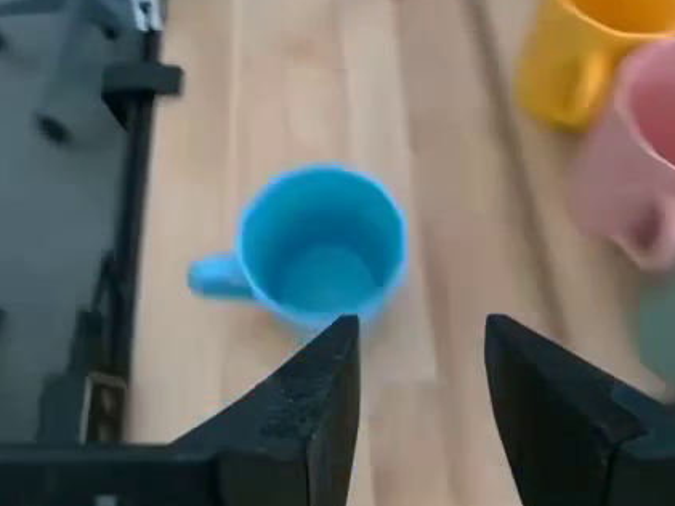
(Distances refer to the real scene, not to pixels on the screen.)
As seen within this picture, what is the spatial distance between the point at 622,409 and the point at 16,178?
148.8cm

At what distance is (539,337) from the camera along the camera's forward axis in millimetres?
91

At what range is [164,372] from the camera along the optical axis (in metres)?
0.337

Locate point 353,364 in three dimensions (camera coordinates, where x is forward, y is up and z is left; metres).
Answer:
(0.090, -0.019, -0.003)

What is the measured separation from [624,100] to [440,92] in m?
0.188

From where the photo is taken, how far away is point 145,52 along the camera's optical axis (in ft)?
1.405

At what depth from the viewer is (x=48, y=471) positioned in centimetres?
3.6

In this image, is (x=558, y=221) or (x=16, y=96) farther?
(x=16, y=96)

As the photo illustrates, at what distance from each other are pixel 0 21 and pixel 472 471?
5.644 ft

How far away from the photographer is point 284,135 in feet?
1.307

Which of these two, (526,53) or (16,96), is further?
(16,96)

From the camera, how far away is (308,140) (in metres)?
0.396

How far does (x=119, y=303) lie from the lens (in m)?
0.353

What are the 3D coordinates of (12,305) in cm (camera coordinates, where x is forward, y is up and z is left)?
(118.3, -11.3, 70.6)

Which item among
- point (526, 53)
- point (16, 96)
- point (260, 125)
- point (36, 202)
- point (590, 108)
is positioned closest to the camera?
point (590, 108)

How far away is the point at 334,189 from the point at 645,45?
0.181 meters

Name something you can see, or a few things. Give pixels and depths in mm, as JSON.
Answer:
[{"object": "blue mug", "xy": [323, 248], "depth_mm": 346}]

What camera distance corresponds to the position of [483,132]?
39.6 cm
